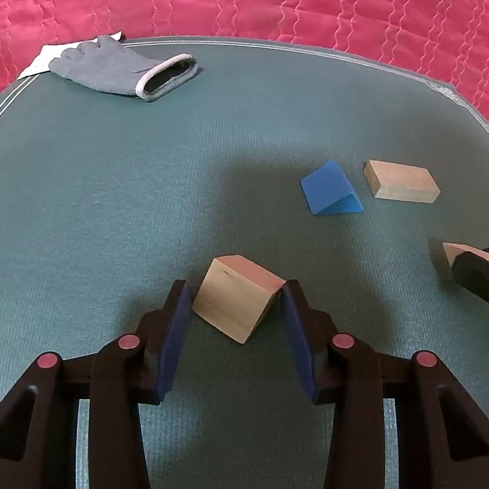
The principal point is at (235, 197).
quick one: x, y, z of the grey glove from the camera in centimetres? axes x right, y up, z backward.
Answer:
[-14.7, 16.0, -25.6]
